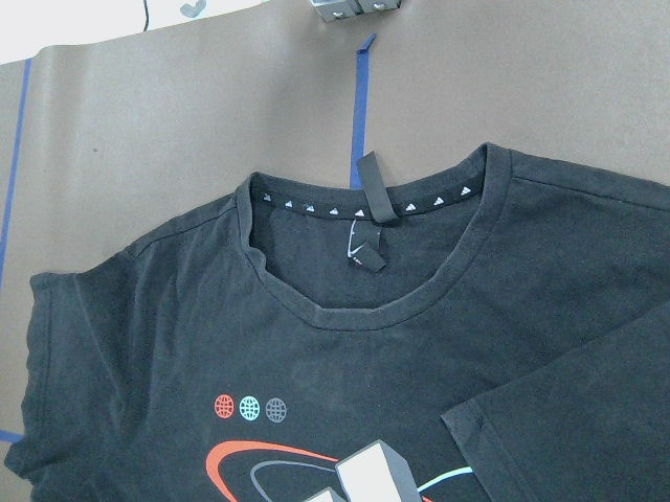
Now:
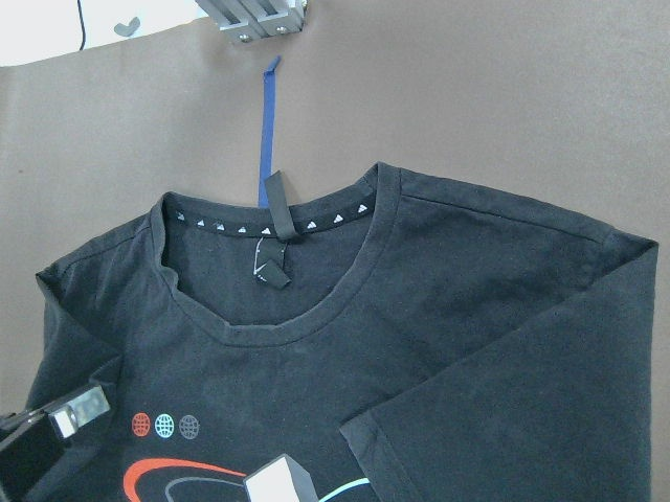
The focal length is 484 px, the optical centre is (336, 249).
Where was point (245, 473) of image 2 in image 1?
[337, 458]
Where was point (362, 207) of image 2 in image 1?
[466, 190]
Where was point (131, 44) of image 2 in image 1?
[212, 21]
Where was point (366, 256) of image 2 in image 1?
[471, 240]
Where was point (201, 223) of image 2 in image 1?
[289, 204]
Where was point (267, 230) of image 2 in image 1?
[361, 212]
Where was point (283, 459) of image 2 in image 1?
[378, 445]
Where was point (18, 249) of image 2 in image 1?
[92, 228]
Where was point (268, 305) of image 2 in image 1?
[361, 289]
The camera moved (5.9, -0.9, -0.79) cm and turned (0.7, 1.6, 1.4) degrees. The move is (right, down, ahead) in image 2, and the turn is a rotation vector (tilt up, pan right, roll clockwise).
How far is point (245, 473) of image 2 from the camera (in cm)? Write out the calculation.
Match in image 1: (337, 458)
Lens distortion: small
With the camera's turn undone = (337, 458) rotated by (-0.7, -1.6, -1.4) degrees = (329, 465)
Shift in x = 329 - 245 = 84 px
Pixels from centre = 329 - 336 = -7 px
Depth = (focal length * move right - pixels from centre * move ahead) / shift = (484 * 5.9 - (-7) * (-0.79)) / 84 = (2855.6 - 5.53) / 84 = 2850.07 / 84 = 33.9 cm
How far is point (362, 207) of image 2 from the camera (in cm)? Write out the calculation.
Match in image 1: (466, 190)
Lens distortion: small
With the camera's turn undone = (466, 190) rotated by (-0.7, -1.6, -1.4) degrees = (450, 193)
Shift in x = 450 - 362 = 88 px
Pixels from centre = 450 - 336 = 114 px
Depth = (focal length * move right - pixels from centre * move ahead) / shift = (484 * 5.9 - 114 * (-0.79)) / 88 = (2855.6 - (-90.06)) / 88 = 2945.66 / 88 = 33.5 cm
